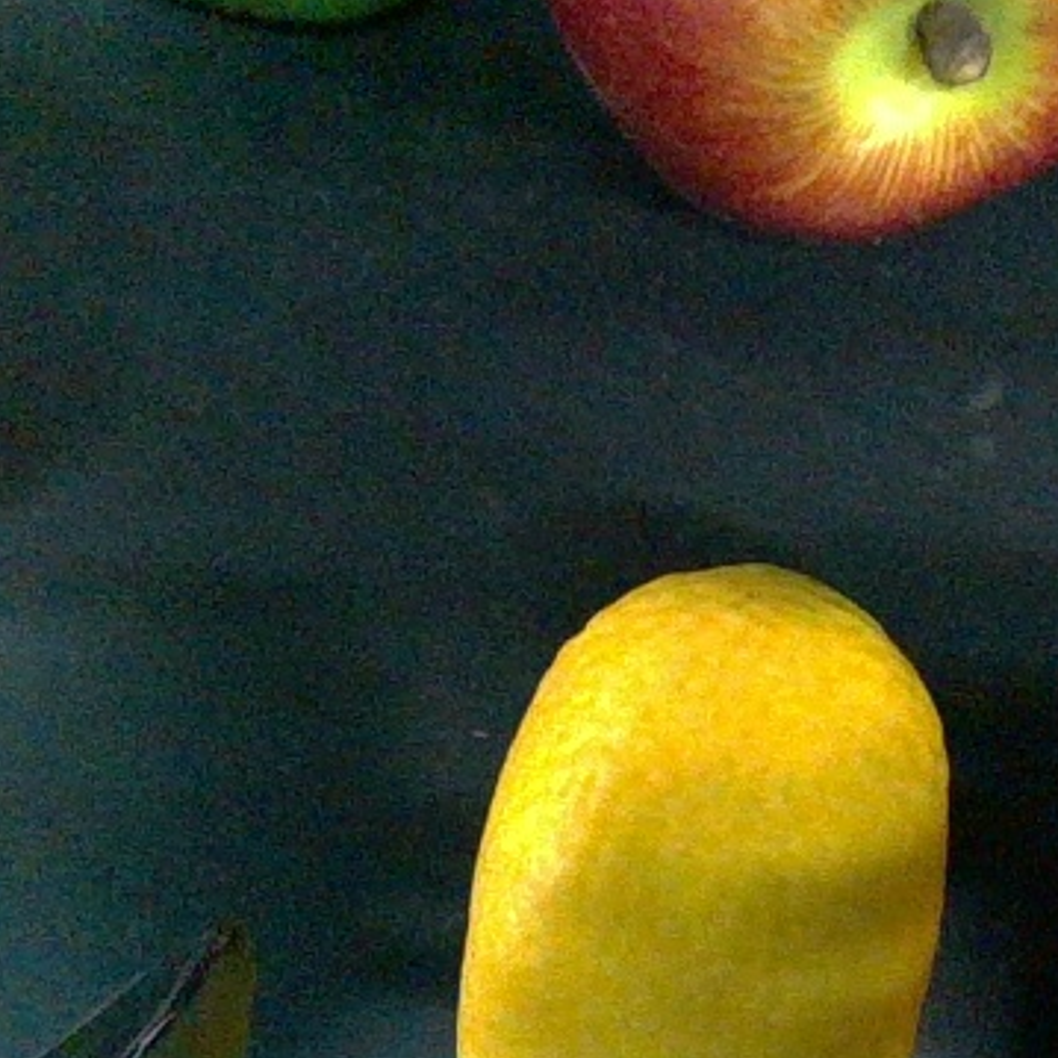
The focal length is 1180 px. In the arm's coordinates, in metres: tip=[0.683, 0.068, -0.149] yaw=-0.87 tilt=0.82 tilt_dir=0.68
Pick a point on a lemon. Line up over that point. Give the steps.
Lemon: pixel (699, 929)
Going straight down, the gripper lands at: (703, 977)
Offset right in the image ≈ 0.000 m
Offset up in the image ≈ 0.004 m
Image right, in the arm's axes = (cos(yaw), sin(yaw)) = (cos(-0.87), sin(-0.87)) = (0.645, -0.764)
Image up, in the arm's axes = (-sin(yaw), cos(yaw)) = (0.764, 0.645)
Move = offset right × image right + offset up × image up = 0.000 × (0.645, -0.764) + 0.004 × (0.764, 0.645) = (0.003, 0.003) m
Target = tip + move = (0.683, 0.068) + (0.003, 0.003) = (0.686, 0.071) m
Length of the move = √(0.003² + 0.003²) = 0.004 m
Lined up before moving (within 0.02 m)? 0.004 < 0.02, so yes
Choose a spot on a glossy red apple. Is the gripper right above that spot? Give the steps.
Glossy red apple: pixel (862, 86)
Going straight down, the gripper lands at: (703, 977)
Offset right in the image ≈ 0.017 m
Offset up in the image ≈ 0.096 m
Image right, in the arm's axes = (cos(yaw), sin(yaw)) = (cos(-0.87), sin(-0.87)) = (0.645, -0.764)
Image up, in the arm's axes = (-sin(yaw), cos(yaw)) = (0.764, 0.645)
Move = offset right × image right + offset up × image up = 0.017 × (0.645, -0.764) + 0.096 × (0.764, 0.645) = (0.084, 0.049) m
Target = tip + move = (0.683, 0.068) + (0.084, 0.049) = (0.767, 0.117) m
Length of the move = √(0.084² + 0.049²) = 0.097 m
Lined up (within 0.02 m)? 0.097 ≥ 0.02, so no
